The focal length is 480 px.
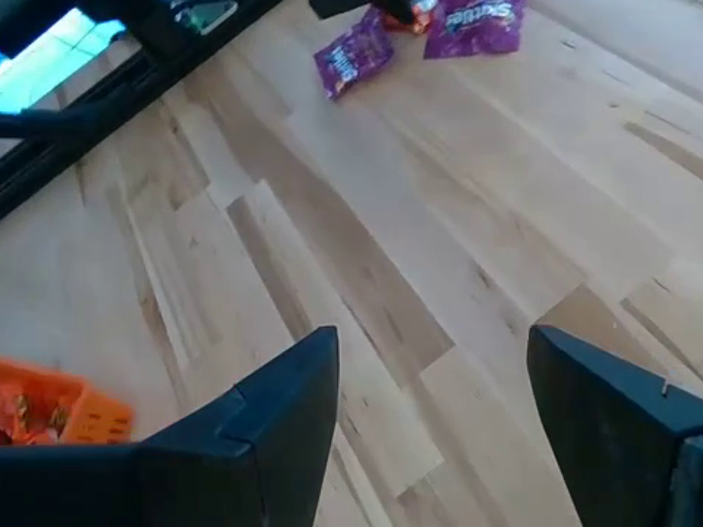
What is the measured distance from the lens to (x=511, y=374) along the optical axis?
0.266 m

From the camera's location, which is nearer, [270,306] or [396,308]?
[396,308]

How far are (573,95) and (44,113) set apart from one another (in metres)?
0.529

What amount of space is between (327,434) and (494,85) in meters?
0.345

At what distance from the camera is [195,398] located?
35.3 centimetres

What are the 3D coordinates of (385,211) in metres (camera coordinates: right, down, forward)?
(0.027, -0.039, 0.356)

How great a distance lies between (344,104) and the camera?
429mm

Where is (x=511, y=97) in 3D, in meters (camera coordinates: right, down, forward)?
(0.123, -0.127, 0.354)

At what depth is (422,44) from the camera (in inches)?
16.60

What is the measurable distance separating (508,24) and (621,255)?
0.224 m

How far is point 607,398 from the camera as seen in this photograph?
0.231 feet

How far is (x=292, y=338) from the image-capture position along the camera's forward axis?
13.41 inches

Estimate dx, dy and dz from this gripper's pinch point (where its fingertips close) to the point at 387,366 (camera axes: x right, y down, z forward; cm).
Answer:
(0.2, 4.6, 19.3)

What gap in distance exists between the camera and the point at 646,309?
0.249 meters

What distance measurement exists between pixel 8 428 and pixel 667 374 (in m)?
0.425

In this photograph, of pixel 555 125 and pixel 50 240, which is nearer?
pixel 555 125

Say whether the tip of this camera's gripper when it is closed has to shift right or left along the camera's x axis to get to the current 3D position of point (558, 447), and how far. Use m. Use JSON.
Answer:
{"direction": "right", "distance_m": 0.018}

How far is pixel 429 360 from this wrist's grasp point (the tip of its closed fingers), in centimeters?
18.9

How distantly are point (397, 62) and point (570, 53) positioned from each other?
0.148 m

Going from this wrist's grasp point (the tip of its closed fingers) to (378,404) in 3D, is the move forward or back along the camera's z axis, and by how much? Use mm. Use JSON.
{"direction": "forward", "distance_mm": 185}

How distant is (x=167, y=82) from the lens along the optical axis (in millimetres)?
559

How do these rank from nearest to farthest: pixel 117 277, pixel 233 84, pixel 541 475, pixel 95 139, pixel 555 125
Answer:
1. pixel 541 475
2. pixel 555 125
3. pixel 117 277
4. pixel 233 84
5. pixel 95 139

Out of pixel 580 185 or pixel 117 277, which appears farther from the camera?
pixel 117 277

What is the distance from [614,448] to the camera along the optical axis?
0.069 meters

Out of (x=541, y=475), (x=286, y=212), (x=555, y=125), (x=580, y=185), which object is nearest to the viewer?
(x=541, y=475)

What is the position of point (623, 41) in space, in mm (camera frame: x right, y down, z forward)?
(201, -165, 334)

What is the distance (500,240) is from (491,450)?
130 mm
